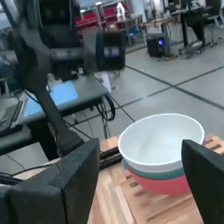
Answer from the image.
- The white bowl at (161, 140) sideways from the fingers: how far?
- 6.7 centimetres right
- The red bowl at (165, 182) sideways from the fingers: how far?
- 5.6 centimetres right
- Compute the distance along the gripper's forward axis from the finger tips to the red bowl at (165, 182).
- 16.7 centimetres
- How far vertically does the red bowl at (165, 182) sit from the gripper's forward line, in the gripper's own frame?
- 16.1 centimetres down
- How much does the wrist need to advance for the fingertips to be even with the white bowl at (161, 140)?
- 28.1 centimetres
